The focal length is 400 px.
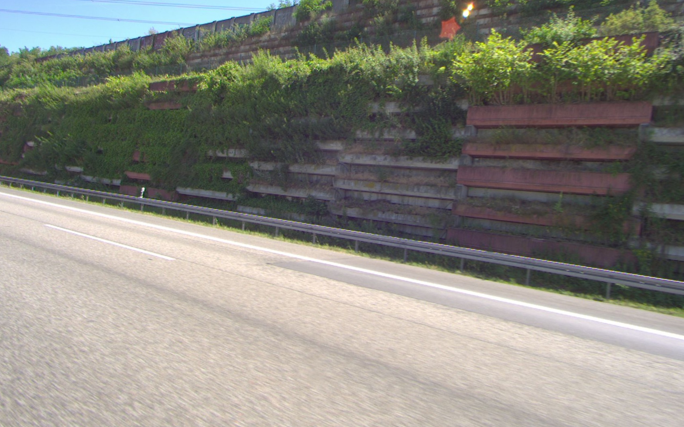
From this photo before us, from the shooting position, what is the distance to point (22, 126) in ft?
130

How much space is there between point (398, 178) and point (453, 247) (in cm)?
412

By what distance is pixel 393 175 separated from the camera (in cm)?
1859

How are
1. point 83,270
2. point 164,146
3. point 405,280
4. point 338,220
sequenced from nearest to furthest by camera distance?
point 83,270
point 405,280
point 338,220
point 164,146

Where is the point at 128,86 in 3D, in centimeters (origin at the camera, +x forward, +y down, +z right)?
(2978, -906, -1588)

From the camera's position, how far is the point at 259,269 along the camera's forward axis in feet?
29.2

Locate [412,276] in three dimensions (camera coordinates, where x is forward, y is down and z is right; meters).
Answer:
(10.49, 1.59, 1.85)

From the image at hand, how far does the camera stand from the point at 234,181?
75.1ft

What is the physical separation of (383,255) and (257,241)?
16.3 ft

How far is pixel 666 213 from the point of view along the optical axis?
12642mm

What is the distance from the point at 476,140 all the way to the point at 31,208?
61.2 ft

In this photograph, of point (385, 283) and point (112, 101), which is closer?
point (385, 283)

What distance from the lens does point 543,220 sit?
14.4 meters

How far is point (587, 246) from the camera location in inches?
531

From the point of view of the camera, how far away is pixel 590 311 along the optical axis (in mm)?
8501

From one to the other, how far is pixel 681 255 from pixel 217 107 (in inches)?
921

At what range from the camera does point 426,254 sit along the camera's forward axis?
51.7 feet

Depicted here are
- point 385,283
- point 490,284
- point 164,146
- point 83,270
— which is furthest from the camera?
point 164,146

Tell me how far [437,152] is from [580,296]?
817 centimetres

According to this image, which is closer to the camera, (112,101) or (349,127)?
(349,127)

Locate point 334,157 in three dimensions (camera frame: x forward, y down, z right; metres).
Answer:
(20.27, -2.76, -0.36)

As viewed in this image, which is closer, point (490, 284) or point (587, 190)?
point (490, 284)

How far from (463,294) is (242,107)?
1884 cm
